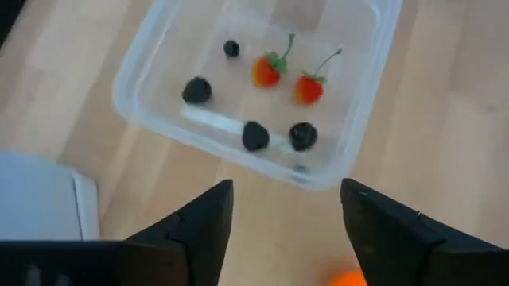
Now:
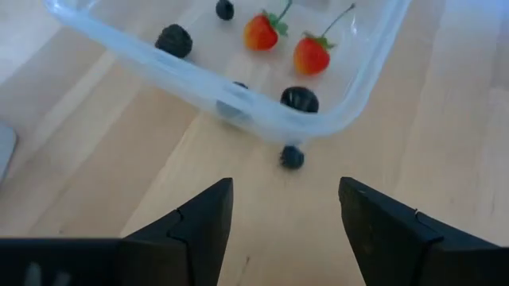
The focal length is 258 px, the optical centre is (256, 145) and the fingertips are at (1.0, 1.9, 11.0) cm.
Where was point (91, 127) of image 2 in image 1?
[147, 168]
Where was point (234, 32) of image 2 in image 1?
[240, 66]
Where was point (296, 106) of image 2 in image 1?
[300, 139]
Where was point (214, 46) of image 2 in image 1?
[227, 83]
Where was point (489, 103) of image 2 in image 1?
[448, 108]
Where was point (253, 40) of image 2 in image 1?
[259, 80]
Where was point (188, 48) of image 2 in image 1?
[208, 94]
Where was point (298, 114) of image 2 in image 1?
[302, 177]
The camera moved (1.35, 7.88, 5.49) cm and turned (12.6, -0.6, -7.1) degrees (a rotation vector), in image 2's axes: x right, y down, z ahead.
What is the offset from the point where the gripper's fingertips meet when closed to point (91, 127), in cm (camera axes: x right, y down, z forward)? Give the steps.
Match in image 1: (147, 168)
Lens distortion: small
Without the rotation = (147, 168) rotated by (-12.6, 0.6, 7.1) degrees = (140, 213)
Shift in y = 213 − 127 = 86 px
Pixels from centre = 213 − 145 = 68 px
Depth = (focal length × move down − pixels from centre × move ahead) ÷ shift = (258 × 7.88 − 68 × 5.49) ÷ 86 = (2033.04 − 373.32) ÷ 86 = 1659.72 ÷ 86 = 19.3 cm
Right of the camera ≈ -12.5 cm
Down from the camera ≈ -1.4 cm
Offset = (right, down, depth) − fingertips = (-12.5, -1.4, 19.3) − (1.0, 1.9, 11.0) = (-13.5, -3.3, 8.3) cm
Between the fingers? no
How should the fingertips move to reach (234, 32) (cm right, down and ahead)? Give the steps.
Match in image 1: (240, 66)
Lens distortion: small
Without the rotation = (240, 66) rotated by (-12.6, 0.6, 7.1) degrees = (249, 124)
Shift in y = 124 − 32 = 92 px
Pixels from centre = 124 − 145 = -21 px
Depth = (focal length × move down − pixels from centre × move ahead) ÷ shift = (258 × 7.88 − (-21) × 5.49) ÷ 92 = (2033.04 − (-115.29)) ÷ 92 = 2148.33 ÷ 92 = 23.4 cm
Right of the camera = (x − centre x) × depth ÷ focal length = (234 − 256) × 23.4 ÷ 258 = -2.0 cm
Down from the camera = (y − centre y) × depth ÷ focal length = (32 − 145) × 23.4 ÷ 258 = -10.2 cm
Offset = (right, down, depth) − fingertips = (-2.0, -10.2, 23.4) − (1.0, 1.9, 11.0) = (-3.0, -12.1, 12.4) cm
Between the fingers? no
